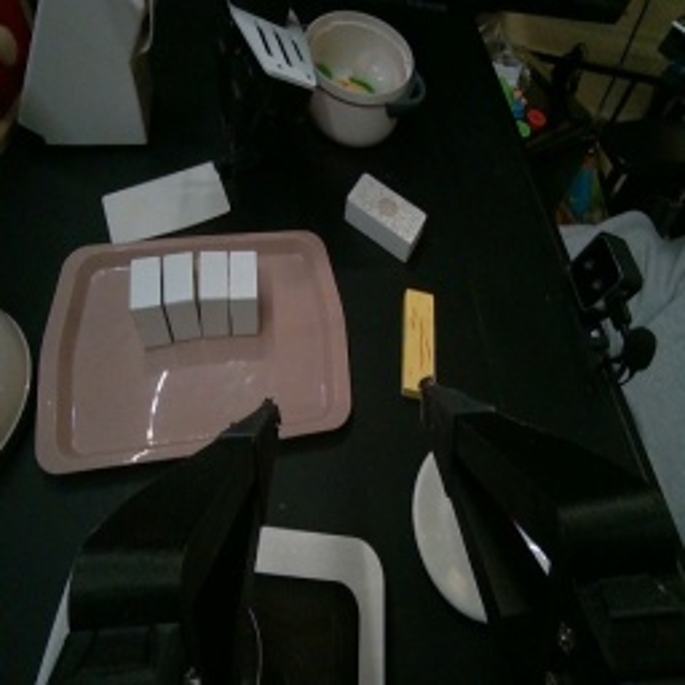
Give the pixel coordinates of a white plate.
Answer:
(445,547)

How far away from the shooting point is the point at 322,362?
1.139ft

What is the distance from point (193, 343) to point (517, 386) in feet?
0.905

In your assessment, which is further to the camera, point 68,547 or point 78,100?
point 78,100

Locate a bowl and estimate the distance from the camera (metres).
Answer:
(357,62), 0.492 metres

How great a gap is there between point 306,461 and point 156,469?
0.350 feet

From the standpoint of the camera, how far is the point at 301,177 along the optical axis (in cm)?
43.2

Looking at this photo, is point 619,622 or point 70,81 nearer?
point 619,622

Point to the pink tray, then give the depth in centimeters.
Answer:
(161, 405), 31.4 centimeters

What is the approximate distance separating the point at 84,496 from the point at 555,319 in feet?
1.346

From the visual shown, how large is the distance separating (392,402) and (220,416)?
135 millimetres

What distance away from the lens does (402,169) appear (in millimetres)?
458

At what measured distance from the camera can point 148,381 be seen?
32.1 centimetres

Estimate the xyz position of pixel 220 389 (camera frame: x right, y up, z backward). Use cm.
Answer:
(-9.6, -2.5, -32.6)

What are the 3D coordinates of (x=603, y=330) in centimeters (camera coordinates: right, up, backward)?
(23.7, 1.0, -38.0)

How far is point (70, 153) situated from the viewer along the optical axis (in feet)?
1.333

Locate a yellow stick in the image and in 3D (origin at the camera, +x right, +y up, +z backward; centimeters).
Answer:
(418,346), at (6.4, -0.1, -35.9)

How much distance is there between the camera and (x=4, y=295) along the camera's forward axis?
0.338m

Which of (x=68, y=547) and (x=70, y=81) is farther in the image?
(x=70, y=81)

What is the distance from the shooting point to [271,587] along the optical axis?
26.5 centimetres

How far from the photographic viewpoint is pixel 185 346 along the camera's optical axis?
13.21 inches
